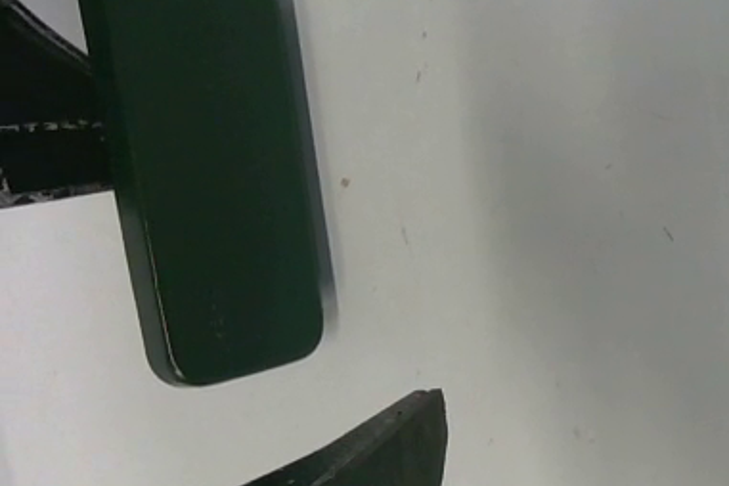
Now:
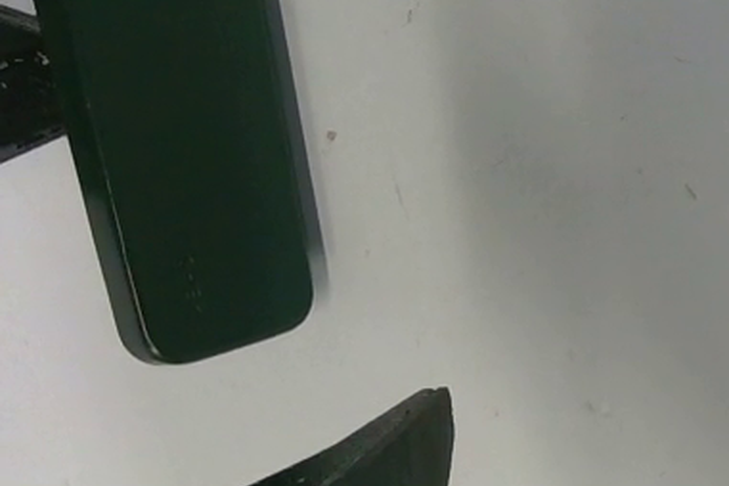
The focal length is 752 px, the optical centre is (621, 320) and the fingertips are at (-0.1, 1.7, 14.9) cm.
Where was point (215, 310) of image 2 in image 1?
[235, 337]
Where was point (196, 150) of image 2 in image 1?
[223, 193]
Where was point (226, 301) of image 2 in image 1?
[246, 329]
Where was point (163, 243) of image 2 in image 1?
[192, 276]
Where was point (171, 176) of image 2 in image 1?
[201, 217]
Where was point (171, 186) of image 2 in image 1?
[200, 225]
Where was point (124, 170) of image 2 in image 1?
[161, 210]
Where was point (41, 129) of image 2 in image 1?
[89, 182]
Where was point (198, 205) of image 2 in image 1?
[223, 242]
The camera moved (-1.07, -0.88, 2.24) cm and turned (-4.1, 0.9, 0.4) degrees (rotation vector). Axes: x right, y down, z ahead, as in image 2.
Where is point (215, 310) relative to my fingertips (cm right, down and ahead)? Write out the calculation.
Same point in image 1: (235, 337)
Lens distortion: small
Without the rotation = (235, 337) rotated by (4.1, -0.9, -0.4) degrees = (220, 286)
Disparity in y = 286 − 310 = -24 px
Pixels from centre = 286 − 320 = -34 px
Depth = (focal length × move down − pixels from centre × move ahead) ÷ disparity = (752 × (-0.88) − (-34) × 2.24) ÷ (-24) = (-661.76 − (-76.16)) ÷ (-24) = -585.6 ÷ (-24) = 24.4 cm
Right of the camera = (x − centre x) × depth ÷ focal length = (215 − 621) × 24.4 ÷ 752 = -13.2 cm
Down from the camera = (y − centre y) × depth ÷ focal length = (310 − 320) × 24.4 ÷ 752 = -0.3 cm
Offset = (right, down, depth) − fingertips = (-13.2, -0.3, 24.4) − (-0.1, 1.7, 14.9) = (-13.1, -2.0, 9.5) cm
Between the fingers? no
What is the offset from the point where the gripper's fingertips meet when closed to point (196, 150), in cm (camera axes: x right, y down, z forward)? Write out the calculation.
Same point in image 1: (223, 193)
Lens distortion: small, but the shift is too small to rely on once the turn is undone
Depth ≈ 24.5 cm
Right of the camera ≈ -14.0 cm
Down from the camera ≈ -5.6 cm
Offset = (right, down, depth) − fingertips = (-14.0, -5.6, 24.5) − (-0.1, 1.7, 14.9) = (-13.9, -7.3, 9.6) cm
Between the fingers? no
